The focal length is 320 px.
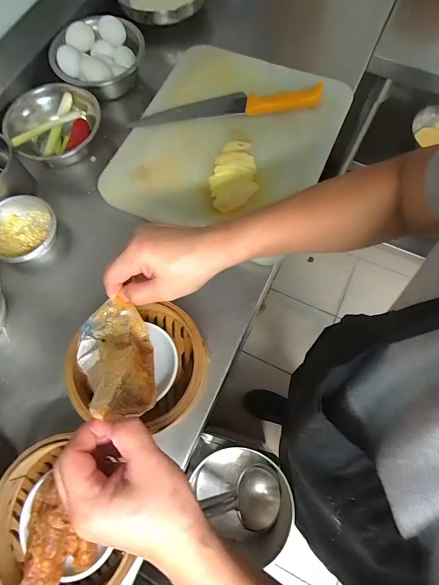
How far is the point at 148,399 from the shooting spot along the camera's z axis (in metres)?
0.337

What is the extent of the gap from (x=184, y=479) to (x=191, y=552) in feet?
0.153

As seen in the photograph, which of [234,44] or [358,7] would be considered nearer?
[358,7]

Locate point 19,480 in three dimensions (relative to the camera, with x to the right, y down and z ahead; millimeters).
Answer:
(-244, 230, 393)

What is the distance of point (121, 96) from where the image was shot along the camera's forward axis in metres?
0.638

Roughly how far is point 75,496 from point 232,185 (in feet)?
1.478

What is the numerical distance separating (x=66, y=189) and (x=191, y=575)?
621 mm

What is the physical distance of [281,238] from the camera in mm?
336

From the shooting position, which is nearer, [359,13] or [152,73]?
[152,73]

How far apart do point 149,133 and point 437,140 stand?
3.076 ft

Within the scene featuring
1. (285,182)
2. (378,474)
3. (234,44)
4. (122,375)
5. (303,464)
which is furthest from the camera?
(234,44)

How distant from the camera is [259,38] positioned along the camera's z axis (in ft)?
3.334

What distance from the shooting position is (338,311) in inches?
54.26

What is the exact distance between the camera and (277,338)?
4.370ft

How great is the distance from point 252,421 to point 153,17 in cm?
124.0

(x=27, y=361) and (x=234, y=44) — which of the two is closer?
(x=27, y=361)

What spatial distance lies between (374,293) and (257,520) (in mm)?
963

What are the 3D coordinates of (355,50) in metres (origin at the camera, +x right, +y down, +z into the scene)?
(0.438, -0.779, 1.033)

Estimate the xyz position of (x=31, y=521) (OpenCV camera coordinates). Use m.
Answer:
(-0.203, 0.248, 0.347)

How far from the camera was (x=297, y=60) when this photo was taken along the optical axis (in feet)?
3.640

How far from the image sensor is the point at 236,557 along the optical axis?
0.250 meters

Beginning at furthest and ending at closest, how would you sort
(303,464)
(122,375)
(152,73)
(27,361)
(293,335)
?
1. (293,335)
2. (152,73)
3. (27,361)
4. (122,375)
5. (303,464)

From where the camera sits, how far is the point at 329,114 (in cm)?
57.0
